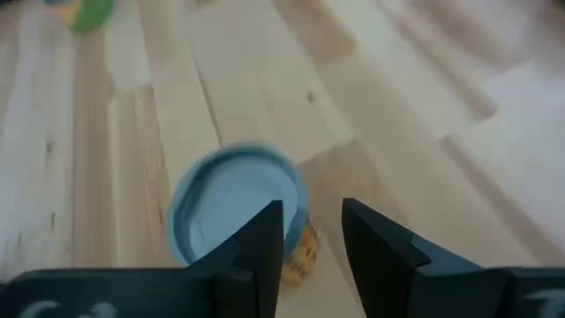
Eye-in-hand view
**Need to align with the can near 235,212: what's my horizontal and vertical correction?
A) left: 3.3cm, down: 1.1cm
B) right: 3.3cm, down: 1.1cm**
A) left: 3.3cm, down: 1.1cm

**How far in front of the end effector tip, along its axis, is the can near 235,212?
A) 3.2cm
B) 1.9cm**
B) 1.9cm

